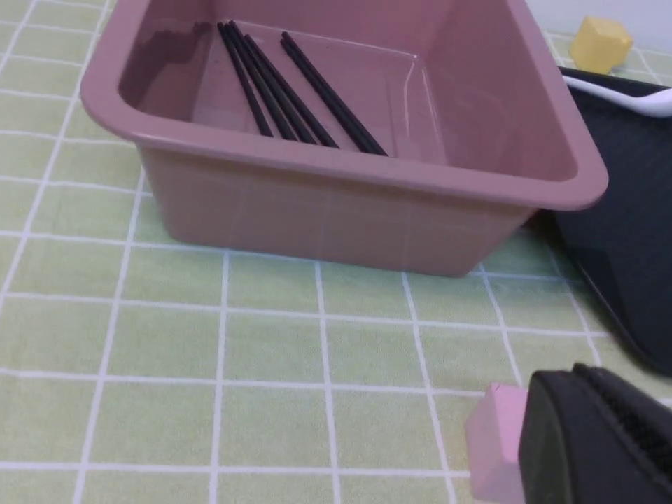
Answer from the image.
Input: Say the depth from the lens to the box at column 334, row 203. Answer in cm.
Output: Depth: 28.2 cm.
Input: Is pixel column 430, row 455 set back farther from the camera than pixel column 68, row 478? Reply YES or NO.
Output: YES
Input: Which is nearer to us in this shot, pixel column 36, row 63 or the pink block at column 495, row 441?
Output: Going with the pink block at column 495, row 441.
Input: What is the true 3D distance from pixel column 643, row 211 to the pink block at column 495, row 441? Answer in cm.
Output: It's about 24.8 cm.
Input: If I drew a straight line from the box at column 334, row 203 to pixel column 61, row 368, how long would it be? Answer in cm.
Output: I get 13.5 cm.
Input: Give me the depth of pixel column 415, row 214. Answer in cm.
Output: It's about 28.7 cm away.
